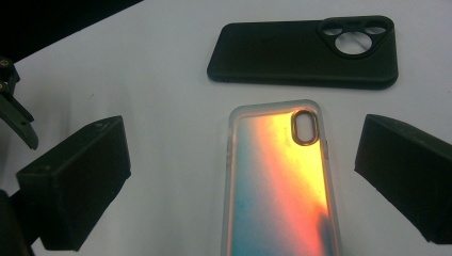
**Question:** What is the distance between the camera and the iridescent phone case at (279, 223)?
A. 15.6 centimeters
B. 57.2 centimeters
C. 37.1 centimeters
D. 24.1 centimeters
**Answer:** A

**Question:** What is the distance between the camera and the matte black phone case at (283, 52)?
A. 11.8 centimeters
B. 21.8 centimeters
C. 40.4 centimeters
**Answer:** B

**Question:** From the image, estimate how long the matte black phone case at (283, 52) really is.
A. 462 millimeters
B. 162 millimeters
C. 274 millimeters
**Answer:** B

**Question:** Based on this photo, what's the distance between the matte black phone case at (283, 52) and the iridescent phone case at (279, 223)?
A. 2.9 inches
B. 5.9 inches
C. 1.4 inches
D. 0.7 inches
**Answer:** B

